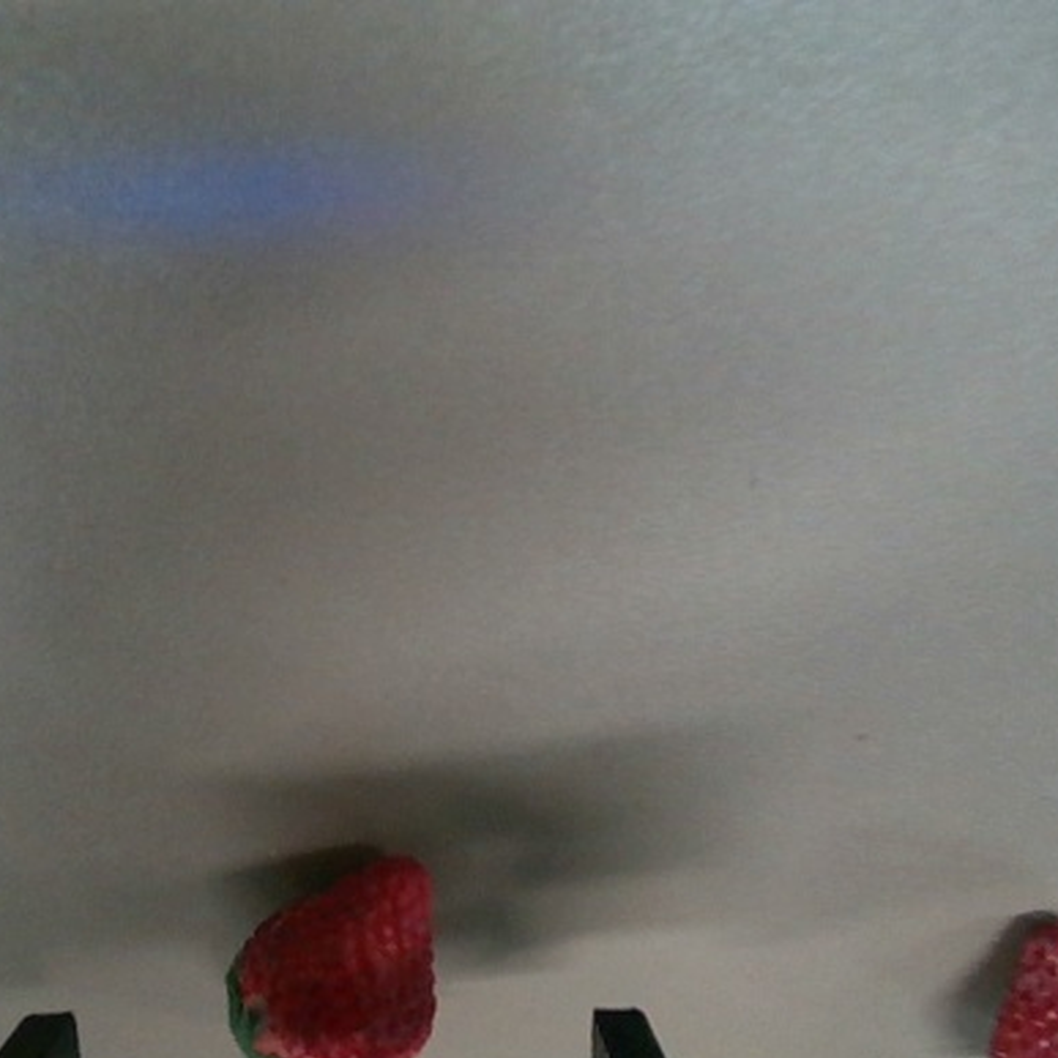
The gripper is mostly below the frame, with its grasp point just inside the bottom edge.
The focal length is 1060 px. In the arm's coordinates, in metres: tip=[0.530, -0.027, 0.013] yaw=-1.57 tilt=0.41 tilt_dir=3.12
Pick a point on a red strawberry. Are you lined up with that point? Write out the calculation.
Red strawberry: at (337, 974)
Going straight down, the gripper lands at: (336, 1045)
Gap right in the picture ≈ 0.001 m
Gap up in the picture ≈ 0.016 m
Picture right, in the arm's axes = (cos(yaw), sin(yaw)) = (cos(-1.57), sin(-1.57)) = (0.001, -1.000)
Picture up, in the arm's axes = (-sin(yaw), cos(yaw)) = (1.000, 0.001)
Move = gap right × picture right + gap up × picture up = 0.001 × (0.001, -1.000) + 0.016 × (1.000, 0.001) = (0.016, -0.001) m
New position = tip + move = (0.530, -0.027) + (0.016, -0.001) = (0.546, -0.028) m
Length of the move = √(0.016² + (-0.001)²) = 0.016 m
Lined up (within 0.02 m)? 0.016 < 0.02, so yes
